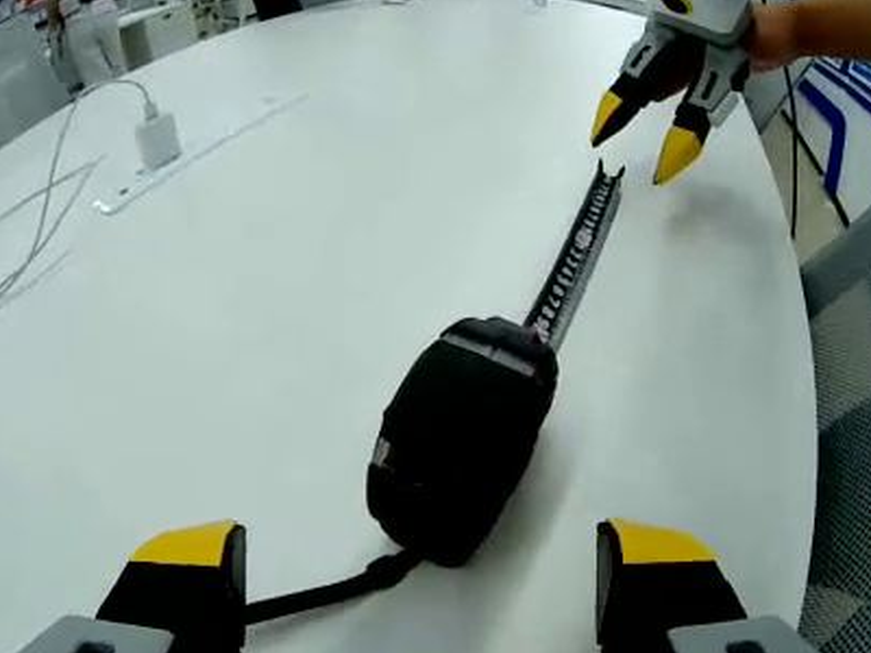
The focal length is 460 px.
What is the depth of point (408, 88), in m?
0.550
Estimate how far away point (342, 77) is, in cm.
58.6
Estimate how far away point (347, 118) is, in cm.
47.5
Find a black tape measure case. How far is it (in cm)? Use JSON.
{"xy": [460, 423], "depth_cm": 12.9}
